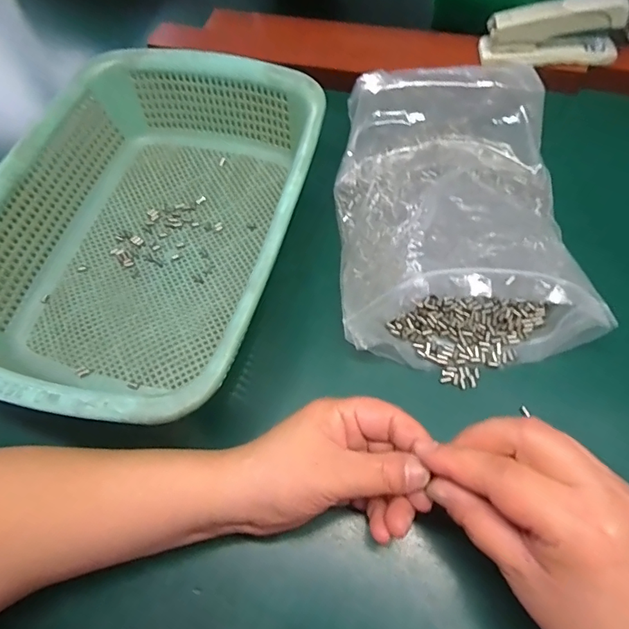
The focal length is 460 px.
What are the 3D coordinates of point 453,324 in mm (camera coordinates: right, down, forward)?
(102, 7, 341)

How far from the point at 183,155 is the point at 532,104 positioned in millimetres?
311

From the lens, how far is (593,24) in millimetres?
405

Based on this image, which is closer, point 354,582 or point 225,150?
point 354,582

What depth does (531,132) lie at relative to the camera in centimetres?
38.9

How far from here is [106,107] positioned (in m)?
0.403

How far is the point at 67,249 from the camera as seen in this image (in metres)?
0.393

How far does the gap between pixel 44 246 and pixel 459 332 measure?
13.27 inches

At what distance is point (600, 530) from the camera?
18.3 centimetres

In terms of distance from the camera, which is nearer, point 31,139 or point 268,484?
point 268,484

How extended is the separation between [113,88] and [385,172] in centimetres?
24.5

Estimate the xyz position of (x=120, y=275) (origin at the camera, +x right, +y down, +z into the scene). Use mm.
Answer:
(-162, -33, 387)

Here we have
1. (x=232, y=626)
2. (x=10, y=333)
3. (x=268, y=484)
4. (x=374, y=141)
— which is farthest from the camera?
(x=374, y=141)

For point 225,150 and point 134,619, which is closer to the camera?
point 134,619

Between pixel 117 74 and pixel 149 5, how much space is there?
2.179ft

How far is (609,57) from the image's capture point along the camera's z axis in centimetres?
42.7

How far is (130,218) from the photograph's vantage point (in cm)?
40.9

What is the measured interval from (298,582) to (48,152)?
358 mm

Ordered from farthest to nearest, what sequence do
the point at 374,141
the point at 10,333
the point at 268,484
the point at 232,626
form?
the point at 374,141 → the point at 10,333 → the point at 232,626 → the point at 268,484

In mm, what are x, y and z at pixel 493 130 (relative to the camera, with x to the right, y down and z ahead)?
(154, -158, 392)

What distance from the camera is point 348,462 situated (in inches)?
9.62

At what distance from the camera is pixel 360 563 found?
0.918 feet

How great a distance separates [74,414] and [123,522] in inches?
2.47
